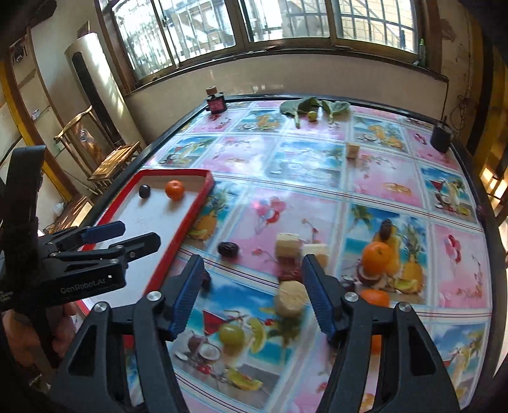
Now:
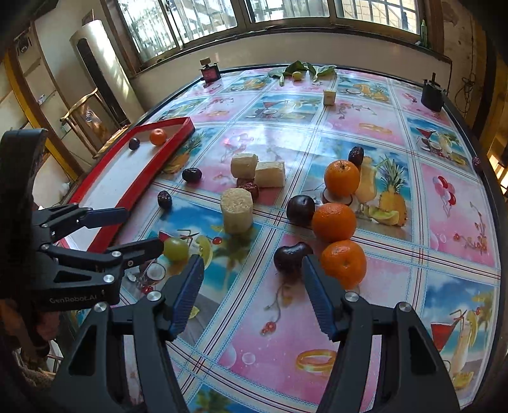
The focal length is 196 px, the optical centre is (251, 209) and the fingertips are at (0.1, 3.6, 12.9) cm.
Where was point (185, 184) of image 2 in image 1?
[220, 257]
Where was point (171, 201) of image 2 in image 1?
[210, 279]
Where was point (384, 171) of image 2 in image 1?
[407, 239]
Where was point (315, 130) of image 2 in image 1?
[344, 195]
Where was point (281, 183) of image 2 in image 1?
[325, 266]
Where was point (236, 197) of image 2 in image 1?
[293, 292]
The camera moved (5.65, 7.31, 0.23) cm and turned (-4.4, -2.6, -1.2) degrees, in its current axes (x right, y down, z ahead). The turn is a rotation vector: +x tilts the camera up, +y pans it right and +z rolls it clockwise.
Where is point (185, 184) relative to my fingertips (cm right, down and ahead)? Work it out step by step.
Same point in image 1: (220, 257)
Lens distortion: small
With the camera's turn undone = (220, 257) rotated by (4.4, 2.6, 1.2) degrees = (229, 241)
Parallax in y = 241 - 184 = 57 px
Pixels from centre = 241 - 209 = 32 px
Depth = (focal length × move down - pixels from centre × move ahead) / parallax = (196 × 7.31 - 32 × 0.23) / 57 = (1432.76 - 7.36) / 57 = 1425.4 / 57 = 25.0 cm
Right of the camera ≈ -8.9 cm
Down from the camera ≈ -3.3 cm
From the fingertips = (right, down, depth) - fingertips = (-8.9, -3.3, 25.0) - (0.1, 3.6, 12.9) = (-9.0, -6.9, 12.1) cm
Is that point where the fingertips would close? no
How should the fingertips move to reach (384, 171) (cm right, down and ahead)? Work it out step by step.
Same point in image 1: (407, 239)
Lens distortion: too large to triangulate
Depth ≈ 18.4 cm
Right of the camera ≈ 15.3 cm
Down from the camera ≈ -4.4 cm
From the fingertips = (right, down, depth) - fingertips = (15.3, -4.4, 18.4) - (0.1, 3.6, 12.9) = (15.2, -8.0, 5.5) cm
Is that point where the fingertips would close? no
